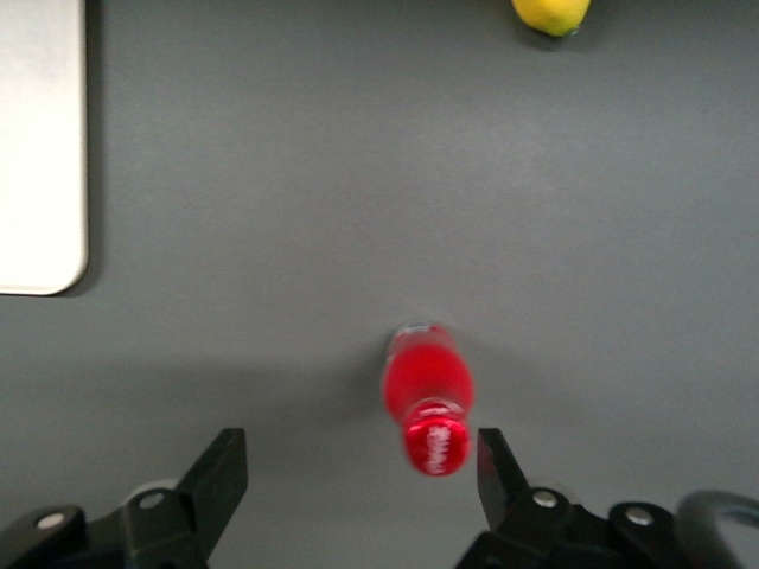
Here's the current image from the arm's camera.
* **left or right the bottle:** right
